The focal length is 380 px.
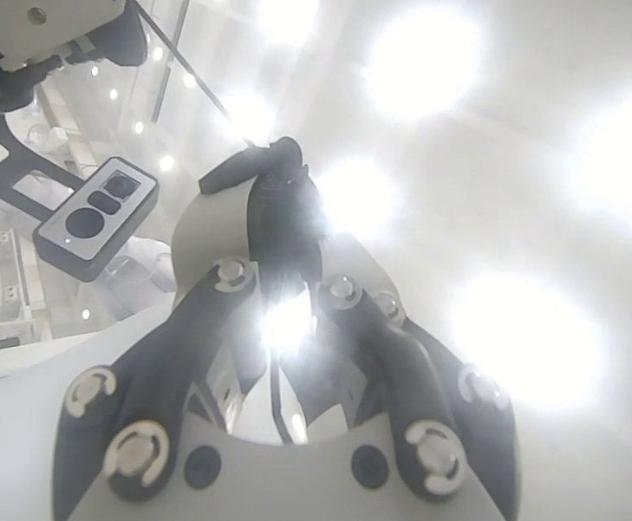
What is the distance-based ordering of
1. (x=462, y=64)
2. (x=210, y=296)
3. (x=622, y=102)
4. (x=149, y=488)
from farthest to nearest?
(x=462, y=64) > (x=622, y=102) > (x=210, y=296) > (x=149, y=488)

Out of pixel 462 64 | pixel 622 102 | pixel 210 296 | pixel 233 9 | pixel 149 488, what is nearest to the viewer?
pixel 149 488

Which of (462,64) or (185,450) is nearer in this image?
(185,450)

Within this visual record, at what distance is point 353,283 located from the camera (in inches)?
3.70

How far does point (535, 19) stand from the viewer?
3.412 metres

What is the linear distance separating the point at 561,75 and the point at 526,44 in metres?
0.437

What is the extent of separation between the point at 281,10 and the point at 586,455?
5.829 meters

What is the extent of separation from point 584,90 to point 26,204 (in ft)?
14.262

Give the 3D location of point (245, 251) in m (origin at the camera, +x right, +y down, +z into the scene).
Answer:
(-0.019, -0.003, 0.101)

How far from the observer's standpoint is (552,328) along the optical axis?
4009mm

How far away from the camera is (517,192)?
382.0 centimetres

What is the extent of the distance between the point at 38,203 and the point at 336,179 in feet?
14.947

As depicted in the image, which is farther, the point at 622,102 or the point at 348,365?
the point at 622,102

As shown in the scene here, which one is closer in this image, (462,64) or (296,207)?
(296,207)

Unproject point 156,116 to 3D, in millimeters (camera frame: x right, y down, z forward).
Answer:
(-2548, -2297, 5687)

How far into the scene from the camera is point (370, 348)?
84 millimetres

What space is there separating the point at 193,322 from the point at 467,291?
449.1cm

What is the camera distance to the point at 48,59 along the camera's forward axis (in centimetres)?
12.8

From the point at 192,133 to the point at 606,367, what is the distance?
5.448 metres

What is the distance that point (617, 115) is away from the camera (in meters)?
3.319

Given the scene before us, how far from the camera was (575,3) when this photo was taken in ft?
10.686

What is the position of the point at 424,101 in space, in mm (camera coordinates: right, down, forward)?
(1170, -1742, 4016)

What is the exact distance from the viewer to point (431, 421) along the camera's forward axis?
7.3cm
